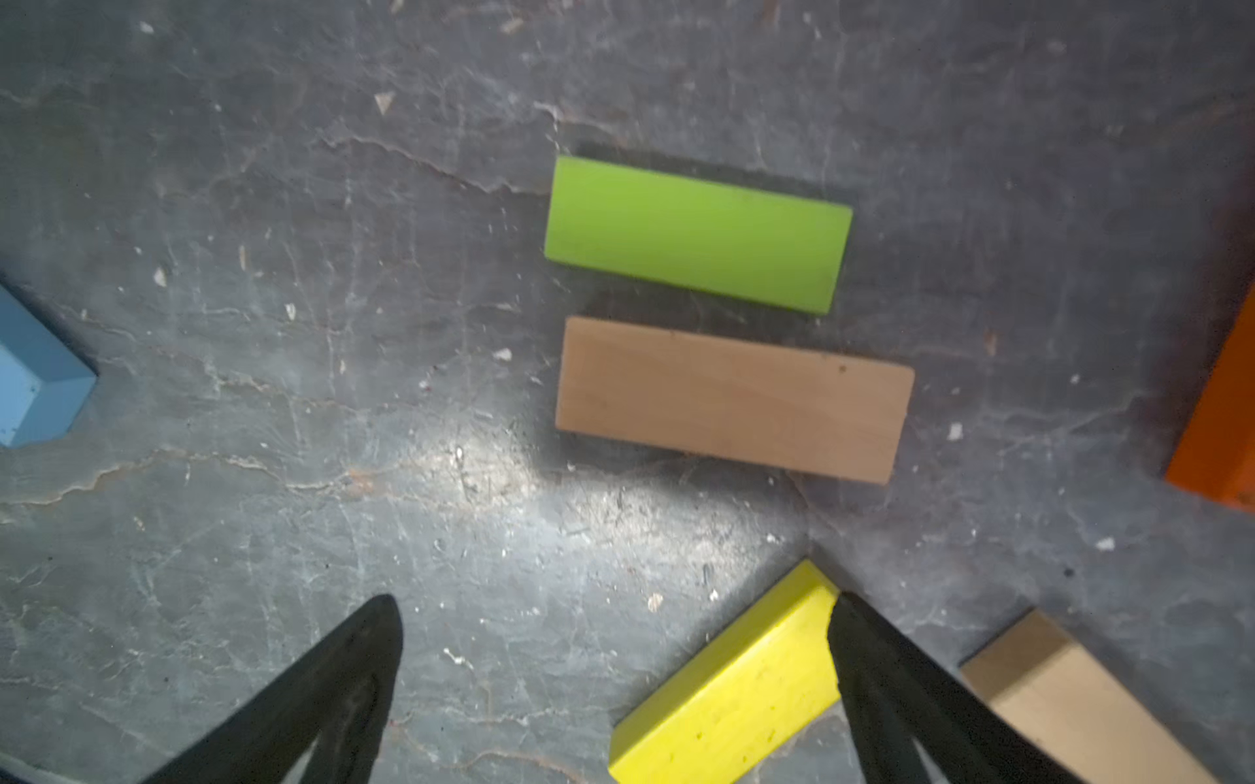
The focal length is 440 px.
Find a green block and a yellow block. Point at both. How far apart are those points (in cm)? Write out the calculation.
Green block: pixel (696, 233), depth ≈ 11.5 cm
Yellow block: pixel (726, 685), depth ≈ 13.3 cm
Difference in the image plane ≈ 12.3 cm
Depth difference = 13.3 - 11.5 = 1.8 cm
Distance = sqrt(difference in the image plane^2 + depth difference^2) = sqrt(12.3^2 + 1.8^2) = 12.4 cm
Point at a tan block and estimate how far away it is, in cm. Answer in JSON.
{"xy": [734, 401], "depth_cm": 11.9}
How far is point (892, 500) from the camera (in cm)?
13.4
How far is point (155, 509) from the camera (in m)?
0.163
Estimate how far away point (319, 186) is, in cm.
13.6
